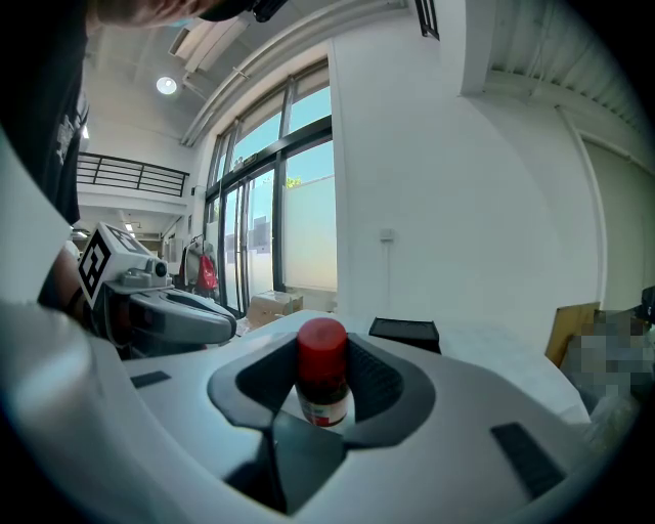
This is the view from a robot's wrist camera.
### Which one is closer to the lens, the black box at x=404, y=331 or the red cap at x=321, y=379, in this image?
red cap

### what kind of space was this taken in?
Indoor room with high ceilings

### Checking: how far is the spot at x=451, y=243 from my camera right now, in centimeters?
78.8

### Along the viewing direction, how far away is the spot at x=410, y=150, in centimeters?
86.7

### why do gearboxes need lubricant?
It reduces friction and wear between the gear teeth and helps carry away heat.

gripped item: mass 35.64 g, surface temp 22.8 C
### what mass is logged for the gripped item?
The logged mass is 35.64 g.

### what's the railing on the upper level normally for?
It keeps people from falling off the edge.

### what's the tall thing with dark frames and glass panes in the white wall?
It's a large window with glass doors.

